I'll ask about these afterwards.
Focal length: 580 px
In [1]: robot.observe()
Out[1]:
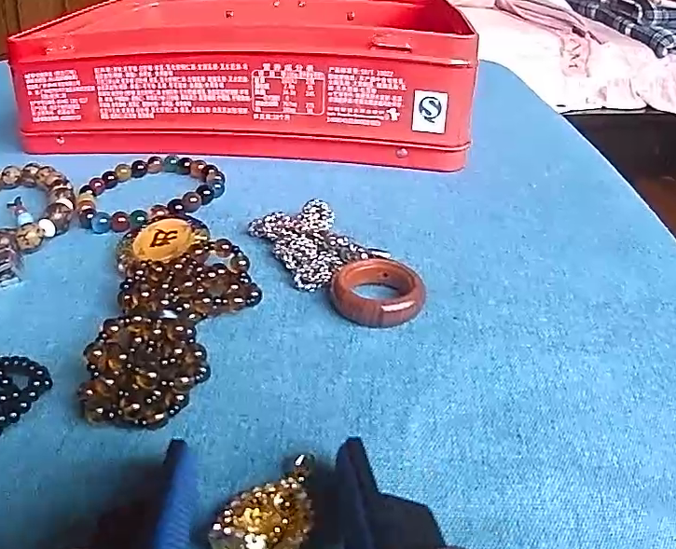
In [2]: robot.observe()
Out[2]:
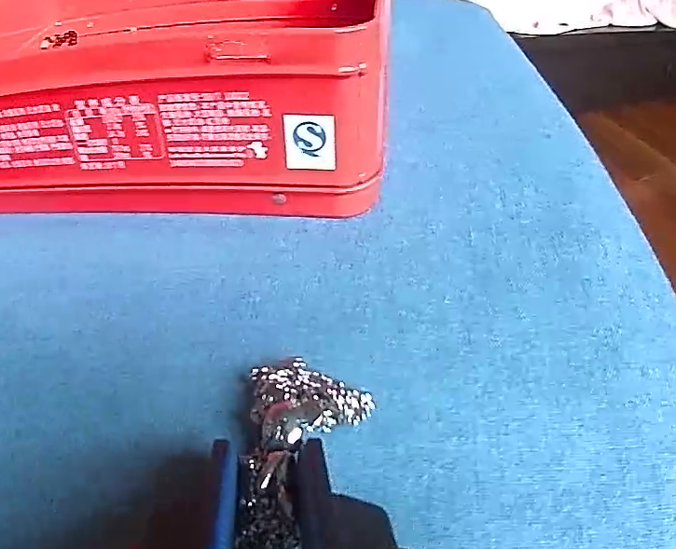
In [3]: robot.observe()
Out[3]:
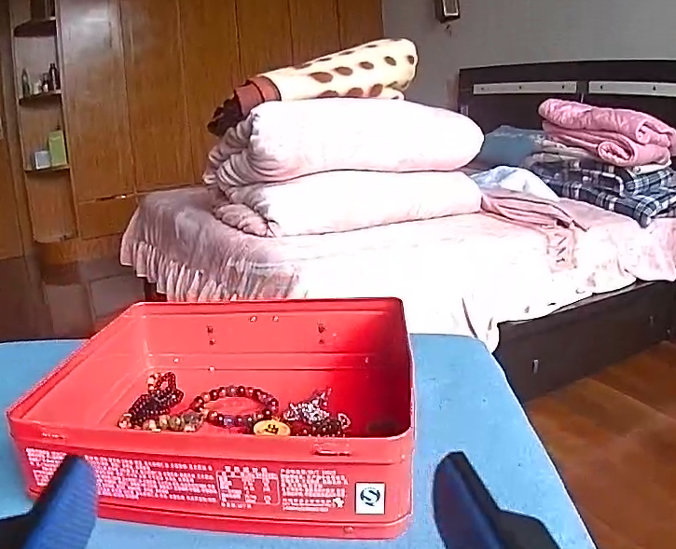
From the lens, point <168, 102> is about 135.8in away.
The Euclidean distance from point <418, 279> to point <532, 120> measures 84.1in.
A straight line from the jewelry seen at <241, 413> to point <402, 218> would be 41.7in long.
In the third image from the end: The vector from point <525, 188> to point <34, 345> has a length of 8.9in.
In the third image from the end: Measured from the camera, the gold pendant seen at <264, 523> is 4.3in away.
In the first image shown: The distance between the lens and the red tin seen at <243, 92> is 10.5in.
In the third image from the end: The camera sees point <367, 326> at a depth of 6.8in.
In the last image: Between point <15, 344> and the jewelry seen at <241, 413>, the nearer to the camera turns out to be the jewelry seen at <241, 413>.
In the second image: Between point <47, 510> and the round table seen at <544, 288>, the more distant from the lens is the round table seen at <544, 288>.
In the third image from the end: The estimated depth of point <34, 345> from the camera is 6.2in.
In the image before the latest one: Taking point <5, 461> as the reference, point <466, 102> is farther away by 5.9in.
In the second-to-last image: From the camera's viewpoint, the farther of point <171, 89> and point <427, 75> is point <427, 75>.
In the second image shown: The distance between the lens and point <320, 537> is 3.1in.
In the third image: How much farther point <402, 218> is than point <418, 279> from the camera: 9.1in.
